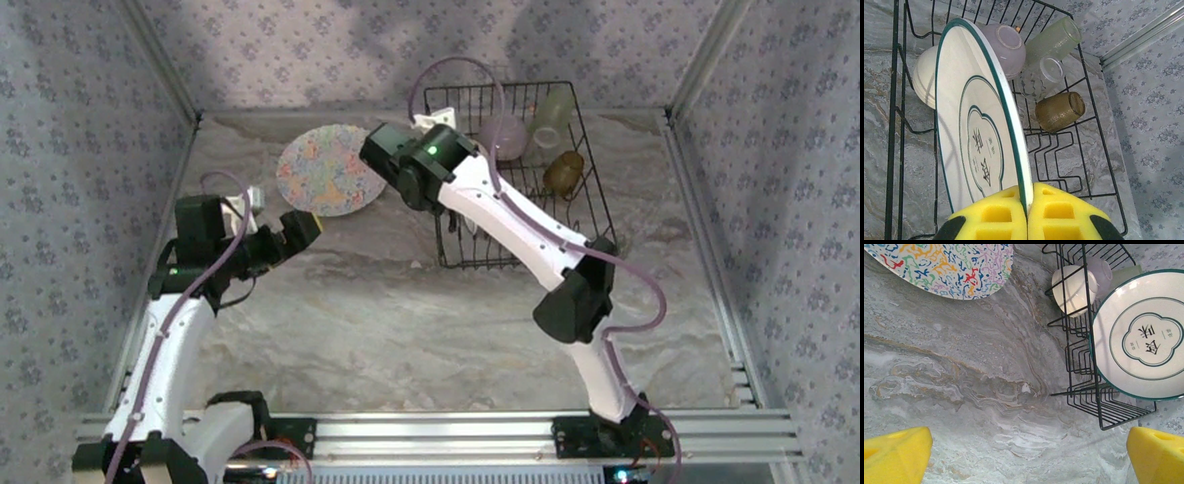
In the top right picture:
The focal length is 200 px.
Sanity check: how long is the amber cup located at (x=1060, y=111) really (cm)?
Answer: About 9.7 cm.
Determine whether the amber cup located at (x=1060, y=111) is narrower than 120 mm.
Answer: Yes.
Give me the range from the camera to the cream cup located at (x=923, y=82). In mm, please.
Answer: About 279 mm.
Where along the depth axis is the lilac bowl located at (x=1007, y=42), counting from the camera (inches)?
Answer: About 13.7 in.
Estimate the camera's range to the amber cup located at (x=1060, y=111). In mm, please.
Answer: About 367 mm.
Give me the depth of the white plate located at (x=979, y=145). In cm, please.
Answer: About 16.5 cm.
